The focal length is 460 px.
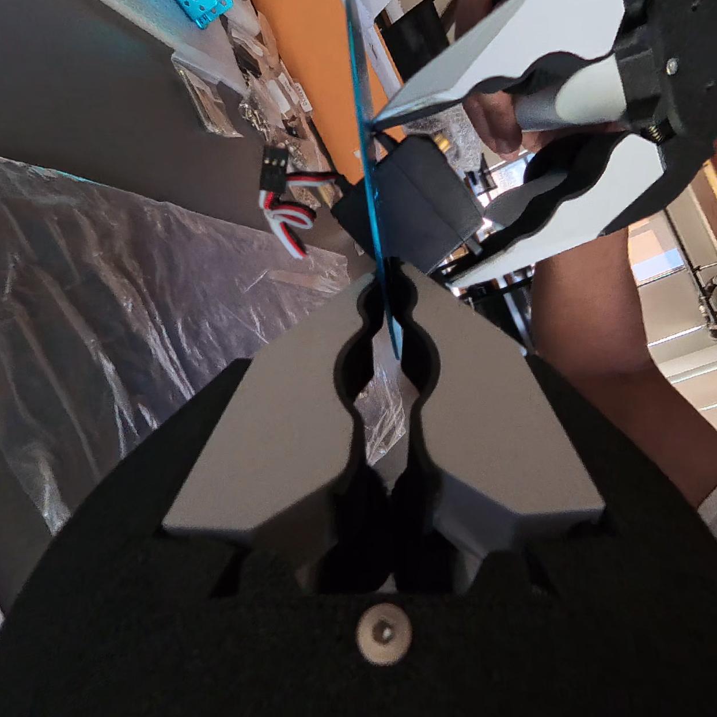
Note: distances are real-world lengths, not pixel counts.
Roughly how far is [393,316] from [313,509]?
70mm

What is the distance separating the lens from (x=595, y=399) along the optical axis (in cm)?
37.3

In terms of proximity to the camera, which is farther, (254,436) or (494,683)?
(254,436)

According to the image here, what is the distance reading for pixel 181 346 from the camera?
0.21 metres

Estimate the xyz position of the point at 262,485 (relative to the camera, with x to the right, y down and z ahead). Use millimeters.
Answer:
(-14, 18, 73)

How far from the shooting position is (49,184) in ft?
0.59

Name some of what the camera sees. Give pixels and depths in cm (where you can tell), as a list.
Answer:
- clear plastic bag (111,298)
- servo (434,220): 15.0 cm
- round blue metal disc (361,118): 10.6 cm

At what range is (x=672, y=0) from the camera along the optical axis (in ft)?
0.48

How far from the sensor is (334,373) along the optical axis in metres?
0.09

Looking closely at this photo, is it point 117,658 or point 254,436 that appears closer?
point 117,658

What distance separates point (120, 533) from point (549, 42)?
0.18m

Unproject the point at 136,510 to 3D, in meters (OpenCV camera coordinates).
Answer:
(-0.031, 0.021, 0.071)

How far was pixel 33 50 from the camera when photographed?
0.636ft

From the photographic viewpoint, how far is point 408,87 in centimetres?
14.1

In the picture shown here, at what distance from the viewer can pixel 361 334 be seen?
103mm

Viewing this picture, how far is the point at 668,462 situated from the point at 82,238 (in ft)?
1.32

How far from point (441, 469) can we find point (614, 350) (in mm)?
349
